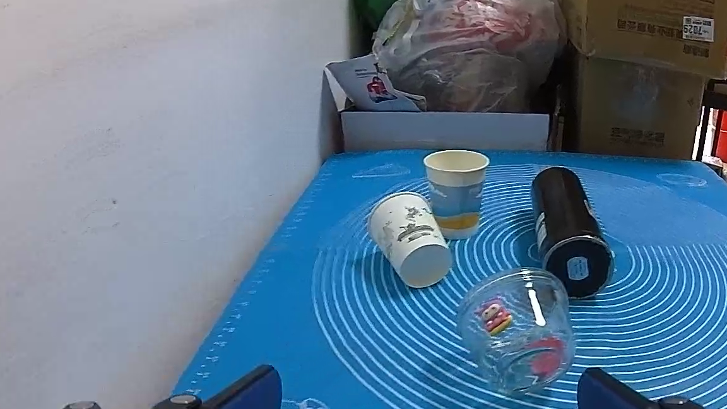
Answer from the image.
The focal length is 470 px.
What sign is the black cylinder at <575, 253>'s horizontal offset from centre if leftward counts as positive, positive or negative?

Negative

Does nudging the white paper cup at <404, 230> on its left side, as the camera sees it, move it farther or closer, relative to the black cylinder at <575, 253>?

Closer

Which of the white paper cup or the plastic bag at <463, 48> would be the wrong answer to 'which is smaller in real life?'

The plastic bag

